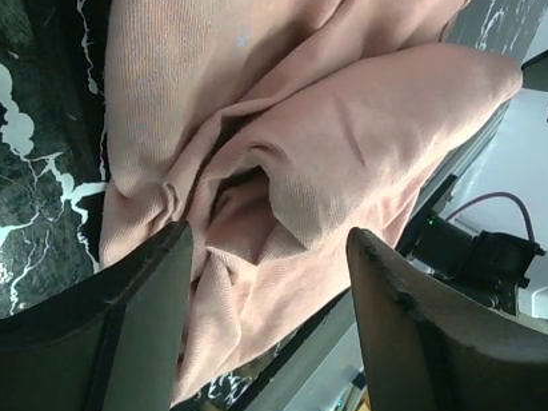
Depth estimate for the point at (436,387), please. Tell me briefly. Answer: Estimated at 7.3 cm.
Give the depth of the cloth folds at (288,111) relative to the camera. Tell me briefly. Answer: Close to 15.9 cm.
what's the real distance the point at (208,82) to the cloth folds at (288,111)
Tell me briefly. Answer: The distance is about 2.7 cm.
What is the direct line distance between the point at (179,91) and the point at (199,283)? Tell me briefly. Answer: It's about 9.0 cm.
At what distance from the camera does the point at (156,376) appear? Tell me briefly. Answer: About 11.0 cm from the camera.
